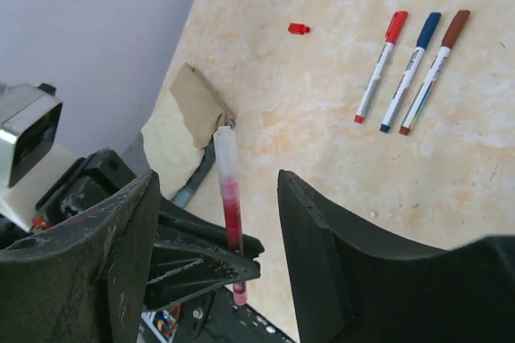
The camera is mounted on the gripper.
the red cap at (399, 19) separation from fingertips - 35.8 centimetres
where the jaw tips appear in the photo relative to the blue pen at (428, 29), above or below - below
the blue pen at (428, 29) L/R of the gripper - right
